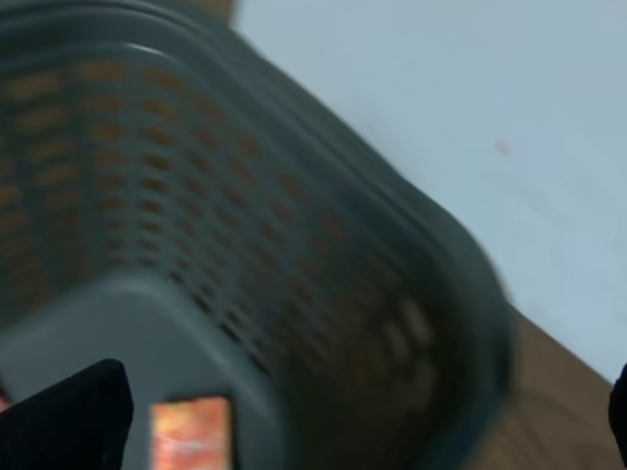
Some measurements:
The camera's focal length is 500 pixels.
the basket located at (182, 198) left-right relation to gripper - left
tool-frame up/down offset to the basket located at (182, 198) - 7.7cm down
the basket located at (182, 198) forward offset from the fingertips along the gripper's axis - 25.7cm
